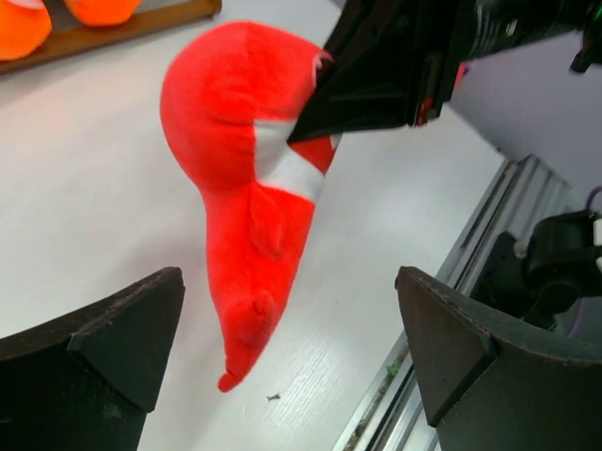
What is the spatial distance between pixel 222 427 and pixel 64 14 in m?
0.449

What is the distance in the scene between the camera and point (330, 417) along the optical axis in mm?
363

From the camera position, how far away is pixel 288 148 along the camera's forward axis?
0.805 ft

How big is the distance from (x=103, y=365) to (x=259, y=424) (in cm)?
28.5

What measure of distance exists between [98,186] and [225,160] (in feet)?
0.724

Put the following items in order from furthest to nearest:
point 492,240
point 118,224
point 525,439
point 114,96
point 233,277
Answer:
1. point 492,240
2. point 114,96
3. point 118,224
4. point 233,277
5. point 525,439

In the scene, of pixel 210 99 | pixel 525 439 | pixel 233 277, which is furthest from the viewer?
pixel 233 277

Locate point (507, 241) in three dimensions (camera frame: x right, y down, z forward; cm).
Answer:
(29.3, 2.3, 54.6)

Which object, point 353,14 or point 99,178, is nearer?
point 353,14

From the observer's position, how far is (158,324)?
0.125 metres

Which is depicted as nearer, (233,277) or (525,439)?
(525,439)

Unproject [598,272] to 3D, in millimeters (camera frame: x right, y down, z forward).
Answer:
(282, 45, 362)

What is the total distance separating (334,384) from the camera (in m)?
0.378

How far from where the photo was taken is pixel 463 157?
0.605 meters

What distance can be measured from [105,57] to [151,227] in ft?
0.723

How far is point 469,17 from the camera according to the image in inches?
8.08

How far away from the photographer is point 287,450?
0.338 meters

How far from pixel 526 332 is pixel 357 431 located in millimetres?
335

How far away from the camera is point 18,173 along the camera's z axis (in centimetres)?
35.9

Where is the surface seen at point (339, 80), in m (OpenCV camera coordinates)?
(0.023, -0.086, 0.232)

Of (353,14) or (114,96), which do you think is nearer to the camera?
(353,14)

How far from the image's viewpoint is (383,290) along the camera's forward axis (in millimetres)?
446

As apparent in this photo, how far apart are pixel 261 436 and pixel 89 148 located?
32.2 cm
